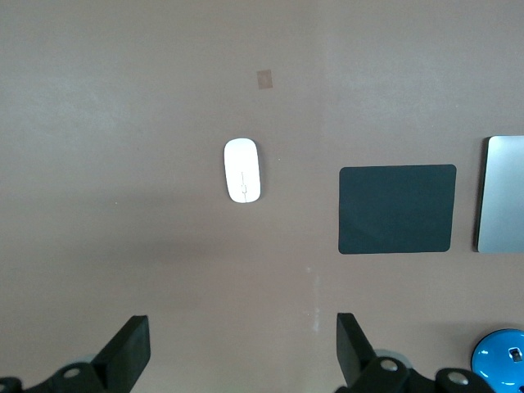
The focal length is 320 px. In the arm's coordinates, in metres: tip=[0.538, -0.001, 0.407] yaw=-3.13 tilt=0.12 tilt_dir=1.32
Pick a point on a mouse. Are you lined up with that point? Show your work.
Mouse: pixel (242, 170)
Spot straight below the gripper: (265, 187)
Error right in the picture ≈ -0.039 m
Error up in the picture ≈ 0.033 m
Picture right, in the arm's axes = (cos(yaw), sin(yaw)) = (cos(-3.13), sin(-3.13)) = (-1.000, -0.012)
Picture up, in the arm's axes = (-sin(yaw), cos(yaw)) = (0.012, -1.000)
Move = error right × picture right + error up × picture up = -0.039 × (-1.000, -0.012) + 0.033 × (0.012, -1.000) = (0.039, -0.033) m
Target = tip + move = (0.538, -0.001) + (0.039, -0.033) = (0.577, -0.034) m
Distance to move = √(0.039² + (-0.033)²) = 0.051 m
Lined up (within 0.02 m)? 0.051 ≥ 0.02, so no
